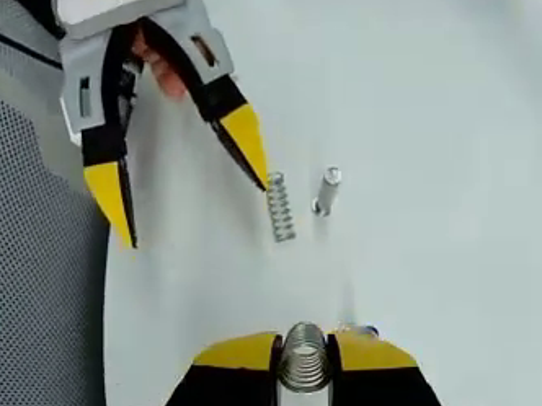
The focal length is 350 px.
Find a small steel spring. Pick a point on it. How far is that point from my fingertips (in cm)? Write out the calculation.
Where the fingertips would meet: at (302, 343), depth ≈ 12.5 cm
Small steel spring: at (281, 216), depth ≈ 26.0 cm
Ahead = object depth − fingertip depth = 26.0 − 12.5 = 13.5 cm
Right of the fingertips ≈ -1.2 cm
Down from the fingertips ≈ -3.9 cm
Straight-line distance = √(ahead² + right² + down²) = √(13.5² + (-1.2)² + (-3.9)²) = 14.1 cm
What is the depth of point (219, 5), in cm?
36.8
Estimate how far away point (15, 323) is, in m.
0.17
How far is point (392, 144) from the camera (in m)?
0.29
